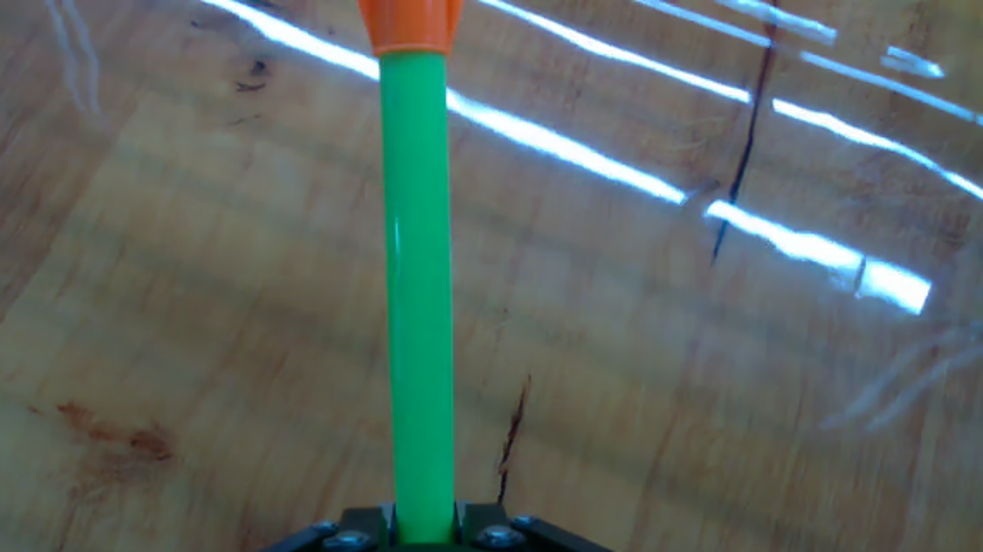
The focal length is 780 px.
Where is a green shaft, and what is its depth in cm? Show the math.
Pixel: (415, 71)
Endpoints: (387, 298), (449, 296)
Span in pixels = sqrt((449 - 387)^2 + (298 - 296)^2) = 62 px
True span ≈ 1.1 cm
Distance from the camera = focal length * true span / span in pixels = 780 * 1.1 / 62 = 13.8 cm
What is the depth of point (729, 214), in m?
0.357
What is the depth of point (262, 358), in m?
0.328
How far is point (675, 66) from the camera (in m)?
0.381
